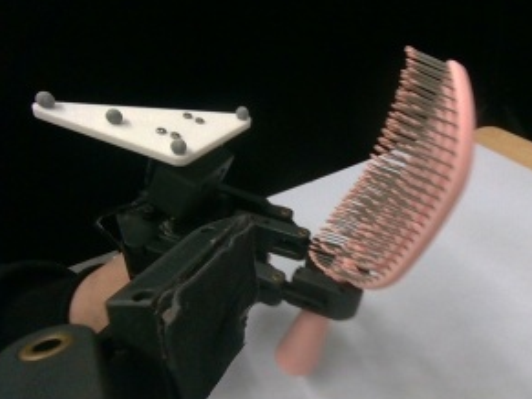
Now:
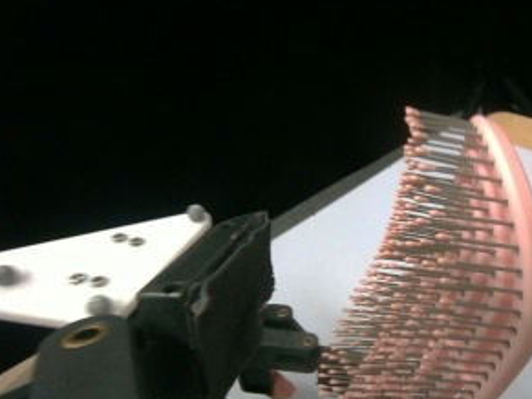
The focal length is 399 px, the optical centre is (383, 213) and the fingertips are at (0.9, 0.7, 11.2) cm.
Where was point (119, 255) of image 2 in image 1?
[186, 126]
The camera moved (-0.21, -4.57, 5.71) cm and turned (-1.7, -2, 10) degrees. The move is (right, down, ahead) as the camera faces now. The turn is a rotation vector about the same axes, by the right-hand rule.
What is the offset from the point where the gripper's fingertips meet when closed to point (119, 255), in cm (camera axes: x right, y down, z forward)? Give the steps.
Same point in image 1: (186, 126)
Lens distortion: small
With the camera's turn undone = (186, 126) rotated by (1.7, 2, -10) degrees = (189, 149)
Disparity in y = 149 - 255 = -106 px
Pixels from centre = 149 - 213 = -64 px
Depth = (focal length * move down - pixels from centre * move ahead) / disparity = (399 * (-4.57) - (-64) * 5.71) / (-106) = (-1823.43 - (-365.44)) / (-106) = -1457.99 / (-106) = 13.8 cm
Right of the camera = (x - centre x) * depth / focal length = (119 - 383) * 13.8 / 399 = -9.1 cm
Down from the camera = (y - centre y) * depth / focal length = (255 - 213) * 13.8 / 399 = 1.5 cm
Offset = (right, down, depth) - fingertips = (-9.1, 1.5, 13.8) - (0.9, 0.7, 11.2) = (-10.0, 0.8, 2.6) cm
Would closing now pinch that exact spot? no
